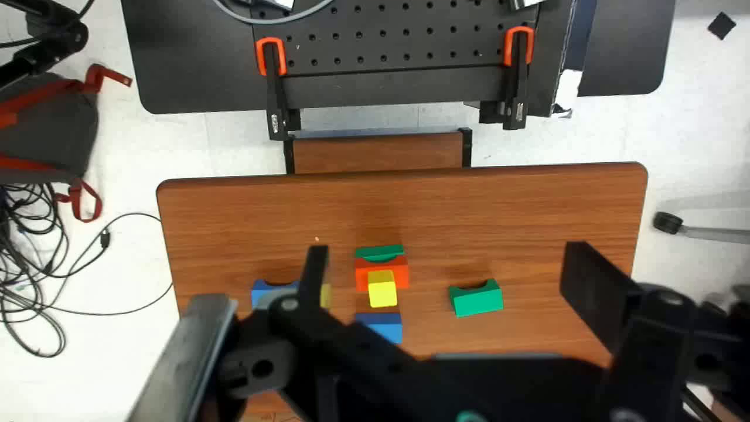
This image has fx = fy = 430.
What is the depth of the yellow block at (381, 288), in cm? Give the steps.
Physical size ≈ 4.0 cm
Edge pixels: (380, 270), (383, 306)
Size in pixels = √((383 − 380)² + (306 − 270)²) = 36 px
Distance from the camera = focal length × physical size / size in pixels = 430 × 4.0 / 36 = 47.8 cm
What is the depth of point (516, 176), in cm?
51.6
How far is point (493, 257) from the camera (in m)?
0.549
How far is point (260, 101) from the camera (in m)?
0.512
